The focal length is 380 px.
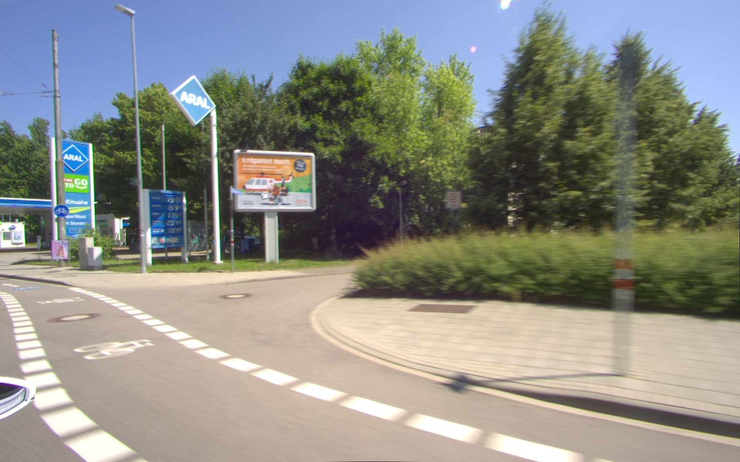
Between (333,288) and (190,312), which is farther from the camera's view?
(333,288)

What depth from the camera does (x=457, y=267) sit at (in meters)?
8.33

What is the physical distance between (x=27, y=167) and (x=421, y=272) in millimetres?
83321

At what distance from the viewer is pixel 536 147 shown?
1099 centimetres

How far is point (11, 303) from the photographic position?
898 cm

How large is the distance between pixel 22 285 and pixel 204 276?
18.4 ft

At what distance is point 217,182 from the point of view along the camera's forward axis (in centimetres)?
1762

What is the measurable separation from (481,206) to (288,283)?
6717 millimetres

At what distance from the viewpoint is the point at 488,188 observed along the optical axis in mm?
13828

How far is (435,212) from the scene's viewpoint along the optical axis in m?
28.0

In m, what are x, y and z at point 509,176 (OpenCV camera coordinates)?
(4.22, -1.78, 11.48)

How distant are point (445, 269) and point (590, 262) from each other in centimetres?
283

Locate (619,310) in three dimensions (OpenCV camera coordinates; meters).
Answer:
(4.32, 1.20, 6.57)

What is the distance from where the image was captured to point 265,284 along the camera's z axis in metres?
12.7

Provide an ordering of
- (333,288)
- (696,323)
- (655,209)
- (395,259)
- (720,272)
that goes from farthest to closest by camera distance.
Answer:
(655,209) → (333,288) → (395,259) → (720,272) → (696,323)

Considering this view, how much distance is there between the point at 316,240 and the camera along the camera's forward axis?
33.0 meters

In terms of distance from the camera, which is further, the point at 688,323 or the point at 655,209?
the point at 655,209

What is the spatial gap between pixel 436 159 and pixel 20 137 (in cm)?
8146

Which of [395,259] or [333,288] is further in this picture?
[333,288]

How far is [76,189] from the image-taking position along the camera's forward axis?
21689mm

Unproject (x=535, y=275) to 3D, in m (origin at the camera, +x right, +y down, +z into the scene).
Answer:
(3.28, 0.73, 7.54)

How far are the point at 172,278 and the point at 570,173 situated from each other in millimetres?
13907

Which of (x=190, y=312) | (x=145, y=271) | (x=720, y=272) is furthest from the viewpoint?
(x=145, y=271)
